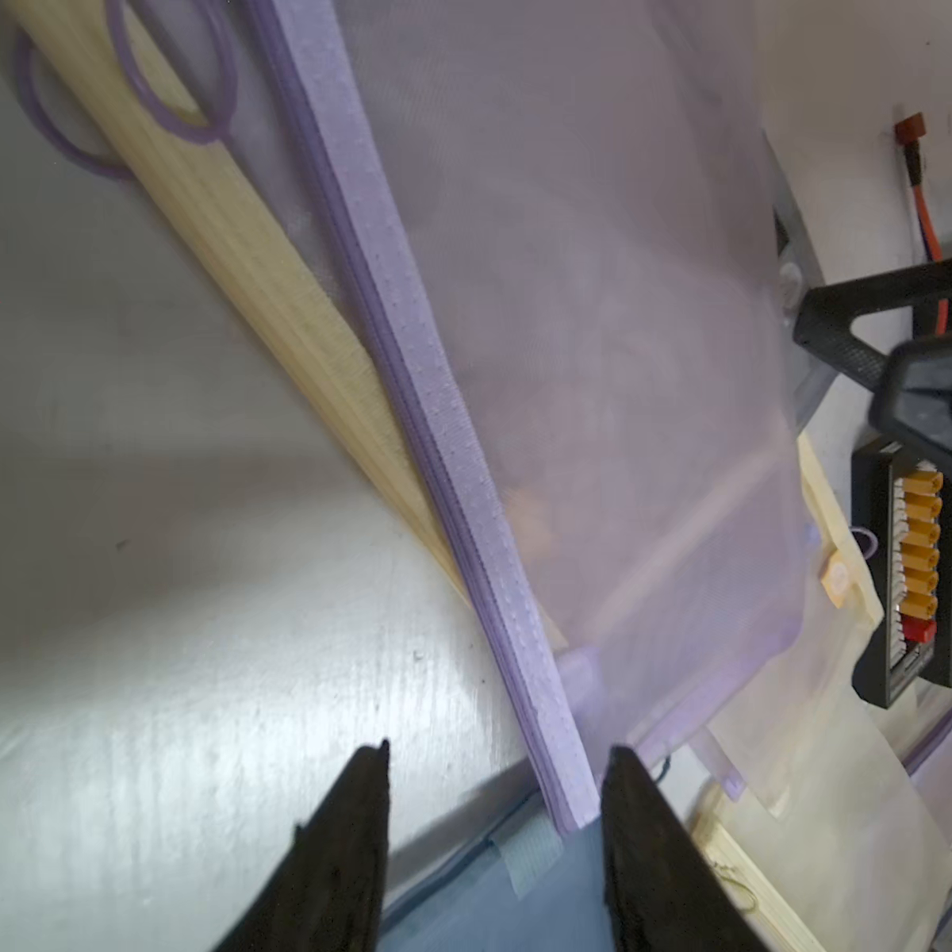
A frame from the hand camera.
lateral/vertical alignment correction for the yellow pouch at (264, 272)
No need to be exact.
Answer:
Left by 5 cm and up by 7 cm.
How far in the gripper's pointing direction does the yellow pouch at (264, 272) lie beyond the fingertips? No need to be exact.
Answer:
Approximately 6 cm.
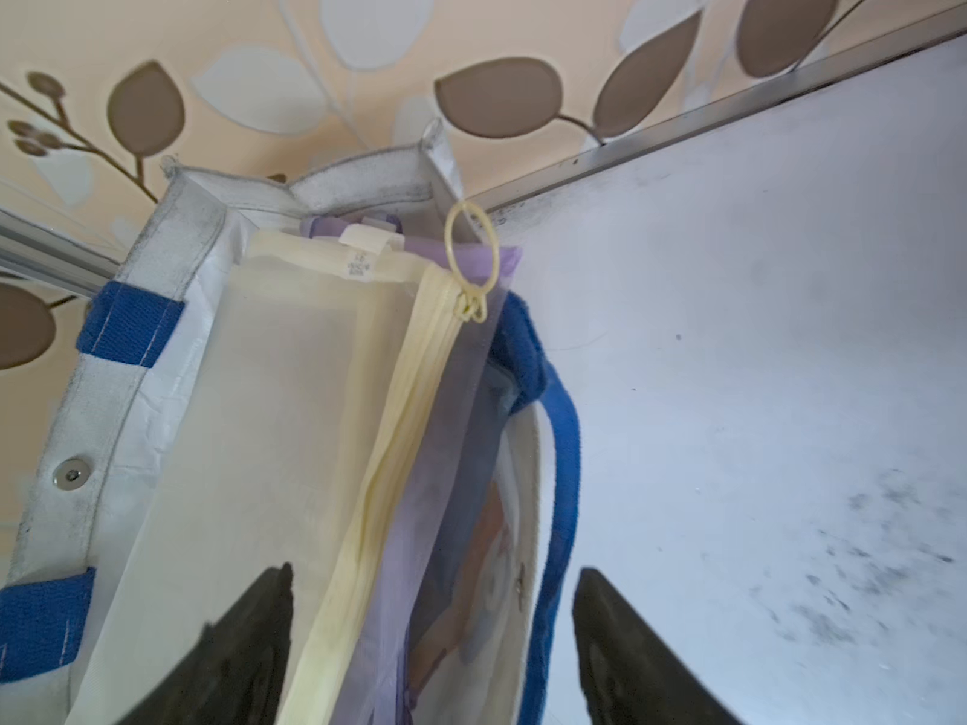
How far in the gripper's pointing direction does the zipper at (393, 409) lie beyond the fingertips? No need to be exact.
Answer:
Approximately 6 cm.
